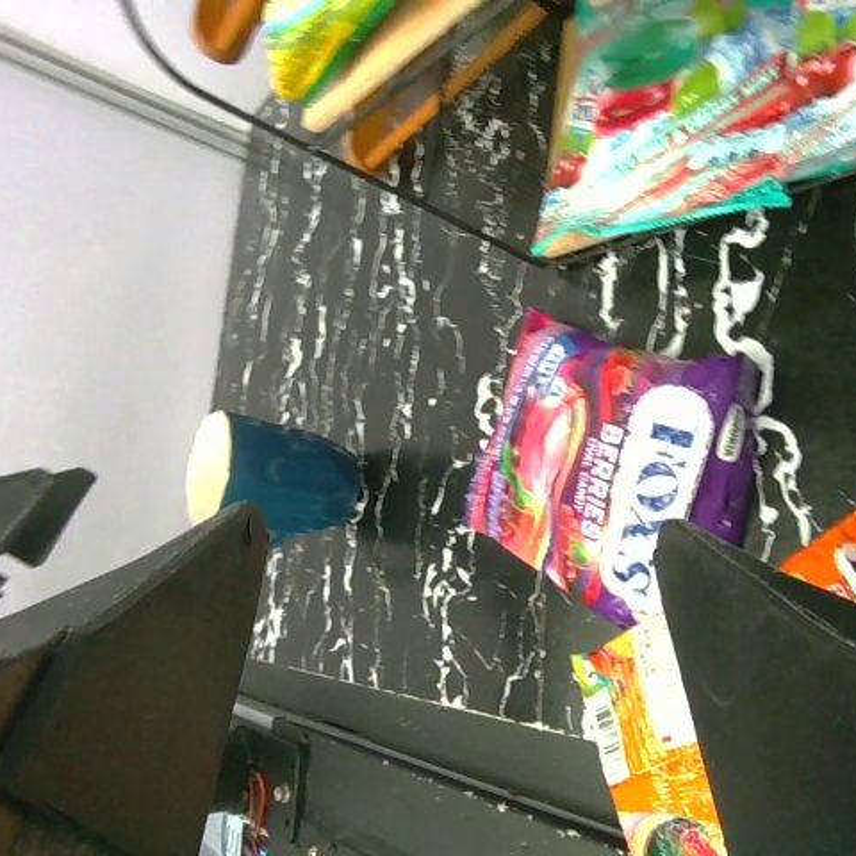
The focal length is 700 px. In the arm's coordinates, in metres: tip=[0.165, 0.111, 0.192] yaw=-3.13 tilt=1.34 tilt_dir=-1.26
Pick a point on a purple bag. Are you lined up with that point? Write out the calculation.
Purple bag: pixel (617, 441)
Going straight down, the gripper lands at: (845, 582)
Error right in the image ≈ -0.069 m
Error up in the image ≈ 0.065 m
Image right, in the arm's axes = (cos(yaw), sin(yaw)) = (cos(-3.13), sin(-3.13)) = (-1.000, -0.012)
Image up, in the arm's axes = (-sin(yaw), cos(yaw)) = (0.012, -1.000)
Move = error right × image right + error up × image up = -0.069 × (-1.000, -0.012) + 0.065 × (0.012, -1.000) = (0.070, -0.064) m
Target = tip + move = (0.165, 0.111) + (0.070, -0.064) = (0.235, 0.047) m
Length of the move = √(0.070² + (-0.064)²) = 0.095 m
Lined up (within 0.02 m)? 0.095 ≥ 0.02, so no
